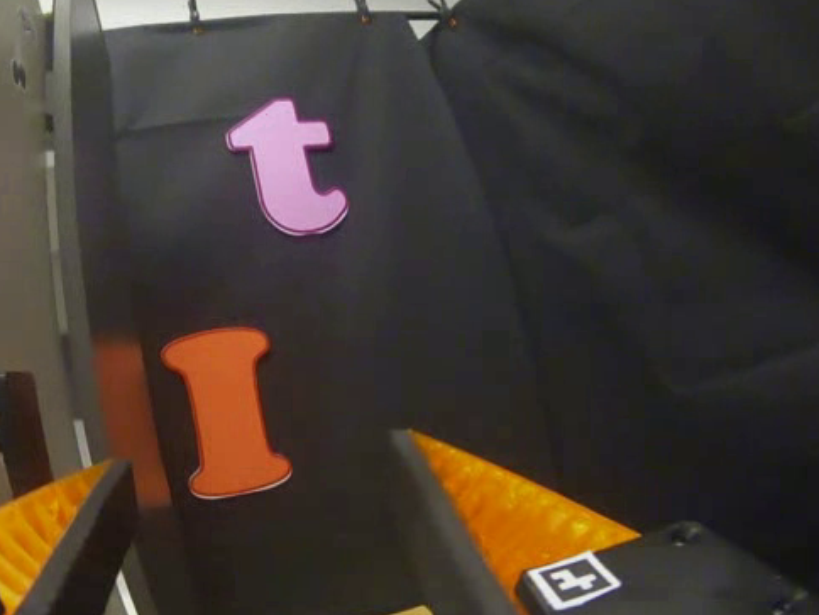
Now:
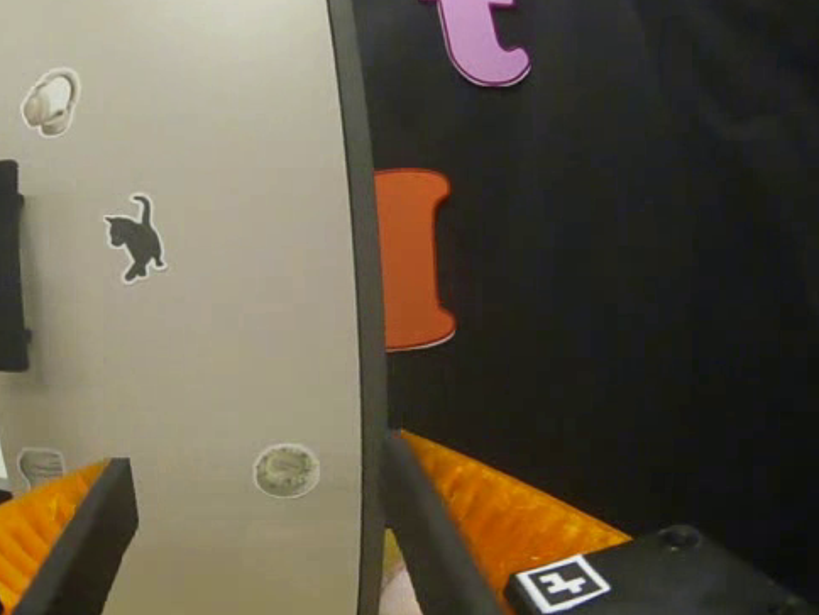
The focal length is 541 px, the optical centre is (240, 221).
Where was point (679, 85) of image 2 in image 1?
[517, 197]
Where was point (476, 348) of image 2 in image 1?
[308, 486]
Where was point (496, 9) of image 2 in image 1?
[312, 151]
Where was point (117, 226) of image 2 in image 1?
out of view
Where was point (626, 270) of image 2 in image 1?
[478, 395]
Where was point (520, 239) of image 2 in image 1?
[353, 384]
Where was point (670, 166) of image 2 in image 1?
[515, 282]
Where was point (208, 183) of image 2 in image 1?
out of view
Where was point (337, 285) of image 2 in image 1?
hidden
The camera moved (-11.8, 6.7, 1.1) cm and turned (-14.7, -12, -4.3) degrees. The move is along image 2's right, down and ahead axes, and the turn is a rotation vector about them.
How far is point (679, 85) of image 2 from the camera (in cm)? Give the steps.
Same point in image 1: (517, 197)
Lens distortion: too large to triangulate
Depth by eye ≈ 71.9 cm
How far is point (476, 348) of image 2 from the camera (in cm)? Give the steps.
Same point in image 1: (308, 486)
Lens distortion: too large to triangulate
Depth by eye ≈ 79.4 cm
